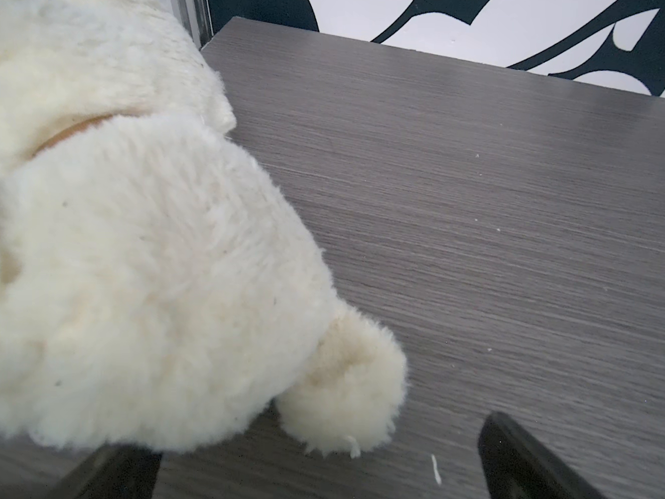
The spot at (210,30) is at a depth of 425 millimetres.
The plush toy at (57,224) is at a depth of 76 millimetres.
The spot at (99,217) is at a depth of 78 millimetres.
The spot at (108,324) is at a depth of 71 millimetres.
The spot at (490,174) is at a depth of 275 millimetres.
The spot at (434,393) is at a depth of 166 millimetres.
